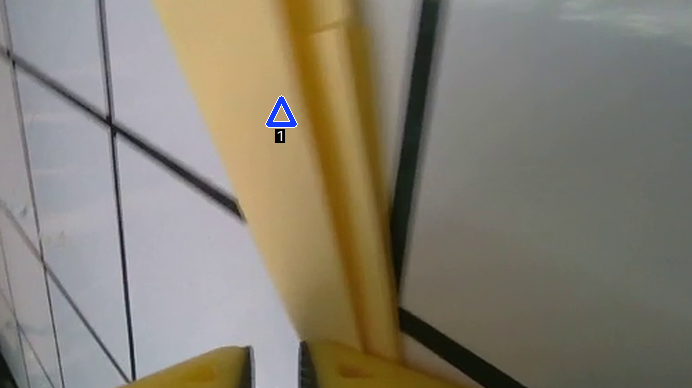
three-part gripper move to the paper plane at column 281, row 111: right by 0 centimetres, up by 4 centimetres and forward by 1 centimetre
